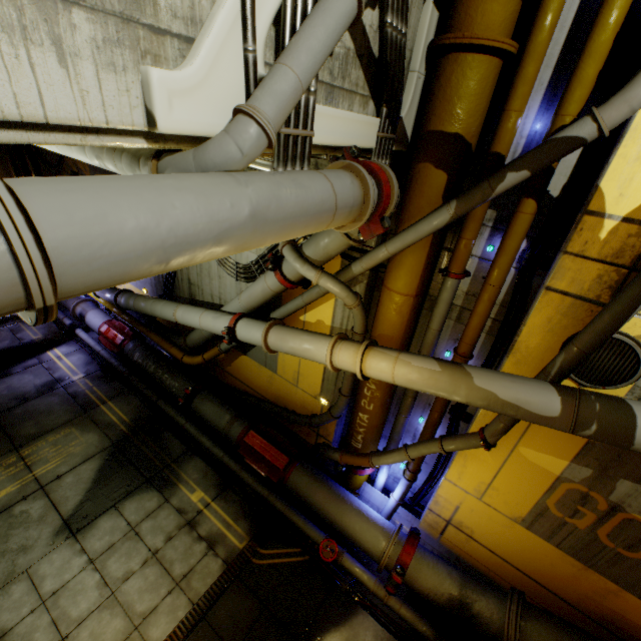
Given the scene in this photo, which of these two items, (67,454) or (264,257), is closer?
(264,257)

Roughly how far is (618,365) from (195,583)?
756cm

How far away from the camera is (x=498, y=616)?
16.7 ft

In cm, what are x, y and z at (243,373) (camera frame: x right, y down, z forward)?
(-214, 147, 896)

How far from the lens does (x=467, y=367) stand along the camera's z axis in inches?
159

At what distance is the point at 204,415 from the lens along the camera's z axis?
846 centimetres

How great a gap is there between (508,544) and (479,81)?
7.30m

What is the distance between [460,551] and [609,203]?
6.75m

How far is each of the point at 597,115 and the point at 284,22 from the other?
9.63ft

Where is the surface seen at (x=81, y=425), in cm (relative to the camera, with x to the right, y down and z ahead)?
(-627, 275, 841)

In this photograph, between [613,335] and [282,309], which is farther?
[282,309]

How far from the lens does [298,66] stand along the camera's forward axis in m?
2.06

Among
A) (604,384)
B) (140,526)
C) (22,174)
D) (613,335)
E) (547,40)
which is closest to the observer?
(547,40)

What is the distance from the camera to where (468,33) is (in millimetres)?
3346

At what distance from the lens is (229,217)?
1810mm

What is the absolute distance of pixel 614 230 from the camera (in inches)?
138

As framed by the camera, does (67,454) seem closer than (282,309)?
No

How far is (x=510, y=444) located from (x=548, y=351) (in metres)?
1.75

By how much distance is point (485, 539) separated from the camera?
6.10 meters

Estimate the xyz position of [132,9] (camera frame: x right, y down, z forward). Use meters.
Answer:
(-0.92, -1.52, 1.57)

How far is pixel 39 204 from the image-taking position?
1.18 m

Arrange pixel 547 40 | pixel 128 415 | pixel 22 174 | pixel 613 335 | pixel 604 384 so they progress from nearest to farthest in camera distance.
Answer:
pixel 547 40 < pixel 613 335 < pixel 604 384 < pixel 128 415 < pixel 22 174

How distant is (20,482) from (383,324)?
8533 mm
